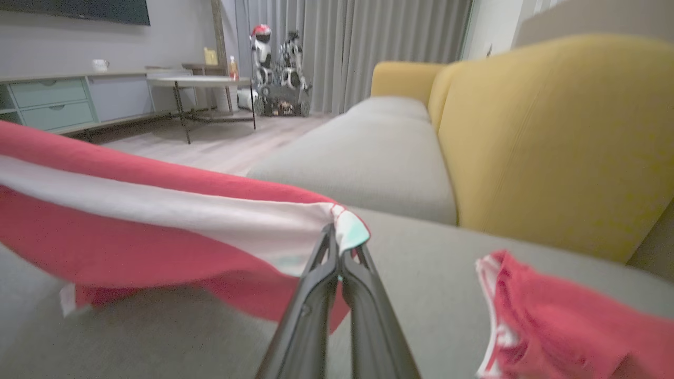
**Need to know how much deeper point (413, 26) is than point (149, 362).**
287.8cm

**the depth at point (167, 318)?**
23.5cm

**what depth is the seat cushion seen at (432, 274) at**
30.3cm

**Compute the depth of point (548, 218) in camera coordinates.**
47.7cm

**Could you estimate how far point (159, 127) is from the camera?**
243.3cm

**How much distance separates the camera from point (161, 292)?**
26.0cm

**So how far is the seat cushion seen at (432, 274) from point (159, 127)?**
292.3cm

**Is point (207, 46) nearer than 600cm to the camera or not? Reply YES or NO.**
YES

